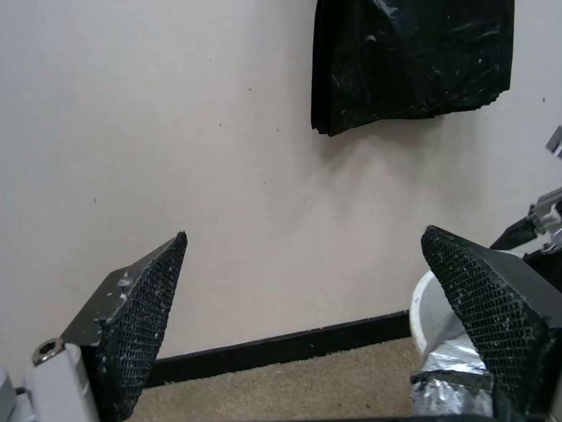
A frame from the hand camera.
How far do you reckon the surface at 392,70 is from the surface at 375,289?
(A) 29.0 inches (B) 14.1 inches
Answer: B
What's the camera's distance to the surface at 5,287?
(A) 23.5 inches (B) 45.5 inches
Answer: A
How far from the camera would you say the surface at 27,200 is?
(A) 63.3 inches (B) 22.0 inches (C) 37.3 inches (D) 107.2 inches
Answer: B
